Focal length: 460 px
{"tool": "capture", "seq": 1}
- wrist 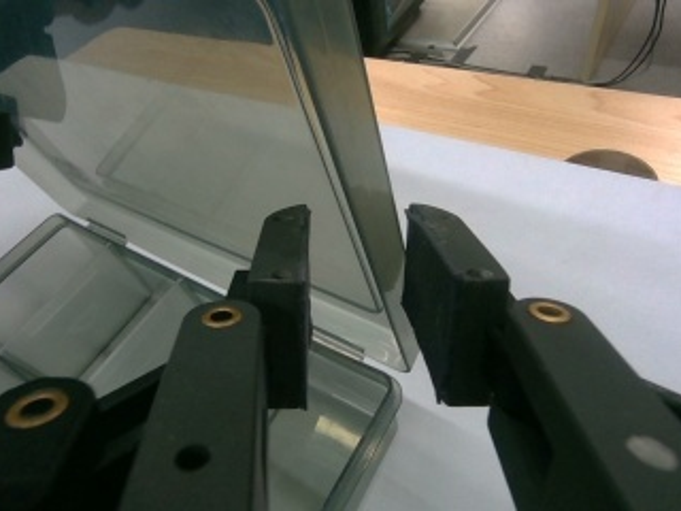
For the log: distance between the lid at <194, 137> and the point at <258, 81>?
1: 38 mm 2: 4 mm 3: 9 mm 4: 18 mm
1
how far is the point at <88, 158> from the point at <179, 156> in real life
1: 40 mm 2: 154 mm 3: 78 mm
3
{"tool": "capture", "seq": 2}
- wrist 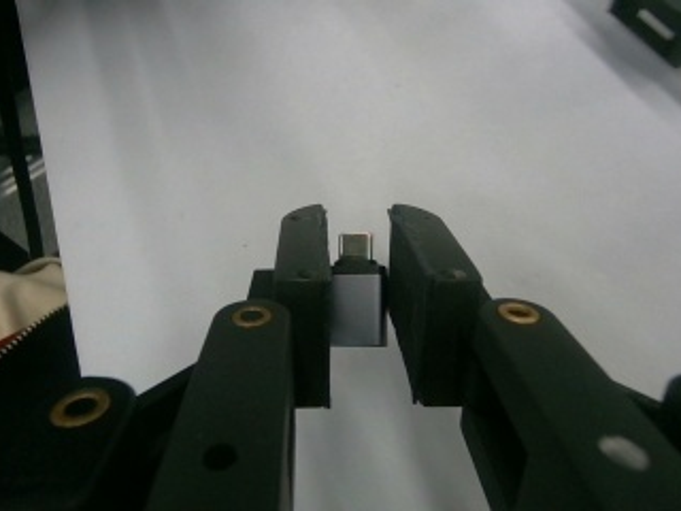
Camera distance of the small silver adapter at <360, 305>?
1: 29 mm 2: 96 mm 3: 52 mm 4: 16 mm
2
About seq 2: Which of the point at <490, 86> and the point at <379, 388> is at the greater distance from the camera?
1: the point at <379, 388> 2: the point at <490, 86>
2
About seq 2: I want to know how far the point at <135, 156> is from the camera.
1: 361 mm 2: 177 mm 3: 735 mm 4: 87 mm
2
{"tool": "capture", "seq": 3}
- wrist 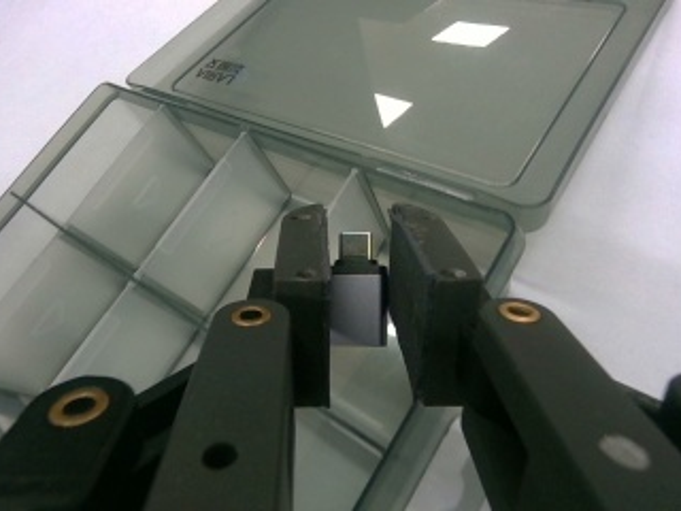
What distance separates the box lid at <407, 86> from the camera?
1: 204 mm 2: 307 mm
1
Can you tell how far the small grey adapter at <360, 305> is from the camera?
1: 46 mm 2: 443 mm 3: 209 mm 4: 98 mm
4
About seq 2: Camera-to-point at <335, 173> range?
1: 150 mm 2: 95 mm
1
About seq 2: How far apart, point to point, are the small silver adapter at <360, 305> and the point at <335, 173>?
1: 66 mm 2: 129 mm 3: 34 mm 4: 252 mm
1
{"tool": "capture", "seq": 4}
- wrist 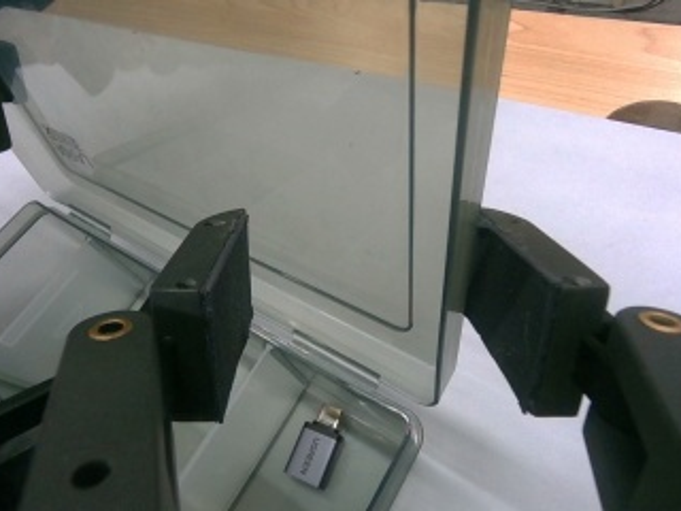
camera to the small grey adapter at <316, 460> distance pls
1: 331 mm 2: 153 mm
2
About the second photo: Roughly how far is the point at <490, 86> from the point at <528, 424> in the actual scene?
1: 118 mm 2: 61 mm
1
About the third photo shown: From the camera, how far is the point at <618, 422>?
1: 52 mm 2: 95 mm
1
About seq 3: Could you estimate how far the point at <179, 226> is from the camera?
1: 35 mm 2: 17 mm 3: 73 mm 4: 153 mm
4
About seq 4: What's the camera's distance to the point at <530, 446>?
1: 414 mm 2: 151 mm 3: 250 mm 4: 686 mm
2
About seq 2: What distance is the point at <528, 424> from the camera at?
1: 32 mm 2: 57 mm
2
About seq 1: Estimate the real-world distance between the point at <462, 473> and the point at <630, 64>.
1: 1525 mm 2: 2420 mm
1
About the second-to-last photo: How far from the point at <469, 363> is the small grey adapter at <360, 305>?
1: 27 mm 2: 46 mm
1
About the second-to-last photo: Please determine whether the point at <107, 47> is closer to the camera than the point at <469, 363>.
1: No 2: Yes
1
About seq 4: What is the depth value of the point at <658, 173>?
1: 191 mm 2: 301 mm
1
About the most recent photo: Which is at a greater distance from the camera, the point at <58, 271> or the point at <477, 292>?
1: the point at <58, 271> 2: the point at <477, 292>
1
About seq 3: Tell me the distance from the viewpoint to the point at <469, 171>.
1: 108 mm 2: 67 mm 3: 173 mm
3
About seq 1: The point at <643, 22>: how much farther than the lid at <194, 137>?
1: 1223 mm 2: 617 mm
1
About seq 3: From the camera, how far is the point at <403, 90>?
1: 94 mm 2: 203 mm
2
